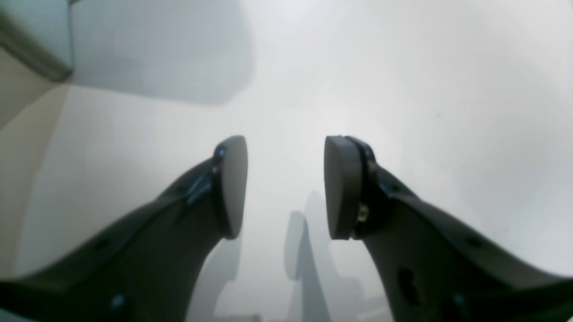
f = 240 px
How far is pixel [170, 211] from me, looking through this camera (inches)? 2.8 in.
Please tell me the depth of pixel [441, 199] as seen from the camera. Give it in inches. 7.0 in.
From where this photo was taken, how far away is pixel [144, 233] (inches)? 2.4 in.
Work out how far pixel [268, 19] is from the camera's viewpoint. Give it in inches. 9.2 in.
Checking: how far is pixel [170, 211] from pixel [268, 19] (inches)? 8.8 in.
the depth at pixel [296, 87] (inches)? 8.4 in.
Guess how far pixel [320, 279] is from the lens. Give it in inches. 6.9 in.
